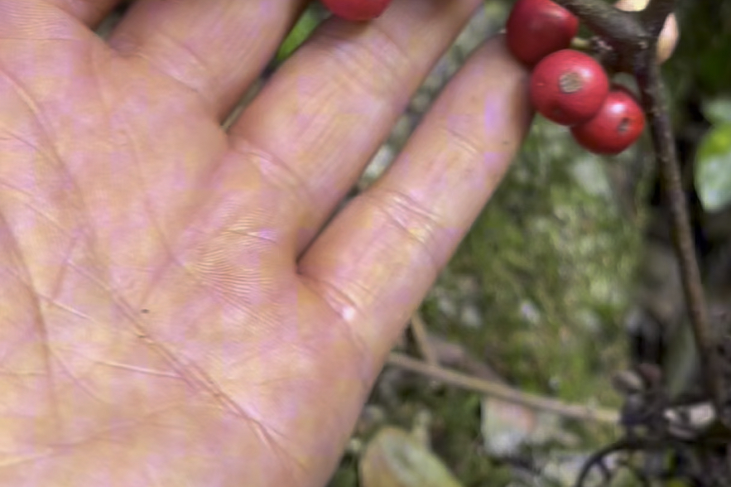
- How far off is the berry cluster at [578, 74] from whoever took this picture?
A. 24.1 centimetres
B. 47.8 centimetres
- A
